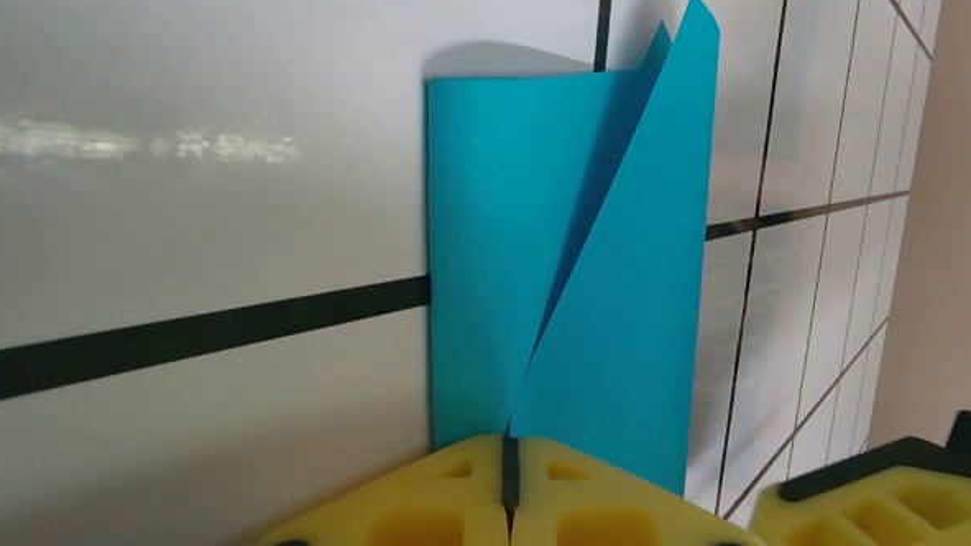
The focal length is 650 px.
Input: please estimate depth for the cyan-blue paper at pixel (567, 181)
I need it in centimeters.
Output: 9.8 centimetres
Input: How far must the arm move sideways so the gripper is aligned with the cyan-blue paper? I need it in centimeters.
Output: 0.8 centimetres right
